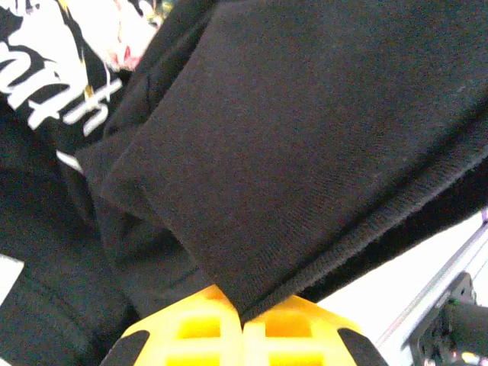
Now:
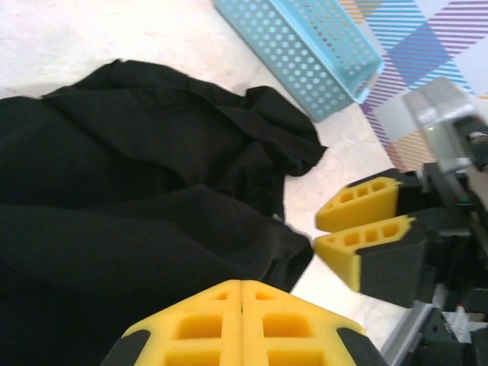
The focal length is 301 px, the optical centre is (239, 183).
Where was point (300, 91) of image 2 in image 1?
out of view
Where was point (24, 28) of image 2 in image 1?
out of view
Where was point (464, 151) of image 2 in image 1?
out of view
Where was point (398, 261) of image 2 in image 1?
out of view
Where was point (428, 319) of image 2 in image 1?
[460, 281]
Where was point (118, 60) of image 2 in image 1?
out of view
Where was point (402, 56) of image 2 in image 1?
out of view
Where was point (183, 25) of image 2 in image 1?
out of view
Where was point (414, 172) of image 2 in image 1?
out of view
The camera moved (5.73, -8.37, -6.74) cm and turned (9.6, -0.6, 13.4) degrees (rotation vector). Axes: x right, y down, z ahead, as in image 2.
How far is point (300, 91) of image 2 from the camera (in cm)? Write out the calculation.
Match in image 1: out of view, so can't triangulate
Depth: about 49.7 cm
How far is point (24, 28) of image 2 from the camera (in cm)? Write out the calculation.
Match in image 1: out of view, so can't triangulate
Depth: about 30.6 cm
